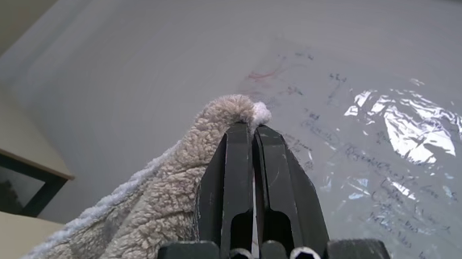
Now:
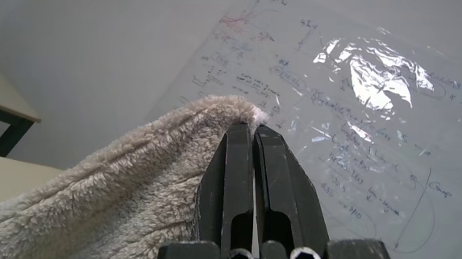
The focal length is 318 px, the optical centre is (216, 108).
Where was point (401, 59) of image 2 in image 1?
[439, 110]
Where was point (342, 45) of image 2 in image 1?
[374, 97]
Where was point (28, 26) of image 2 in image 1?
[67, 87]
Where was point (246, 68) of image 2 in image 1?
[276, 123]
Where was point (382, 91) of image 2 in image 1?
[422, 144]
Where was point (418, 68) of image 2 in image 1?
[460, 120]
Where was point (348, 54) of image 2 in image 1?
[382, 106]
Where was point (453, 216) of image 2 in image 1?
out of view
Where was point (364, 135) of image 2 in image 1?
[407, 192]
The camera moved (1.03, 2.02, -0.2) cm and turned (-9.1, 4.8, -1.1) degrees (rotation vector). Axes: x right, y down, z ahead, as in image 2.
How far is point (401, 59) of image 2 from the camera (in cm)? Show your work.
Match in image 1: (439, 110)
Lens distortion: small
Without the rotation = (439, 110) rotated by (9.1, -4.8, 1.1) degrees = (404, 64)
Parallax in y = 64 - 59 = 5 px, too small to triangulate
Depth: about 110.7 cm
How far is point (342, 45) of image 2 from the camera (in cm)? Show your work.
Match in image 1: (374, 97)
Lens distortion: small
Without the rotation = (374, 97) rotated by (9.1, -4.8, 1.1) degrees = (345, 50)
Parallax in y = 50 - 45 = 5 px, too small to triangulate
Depth: about 117.4 cm
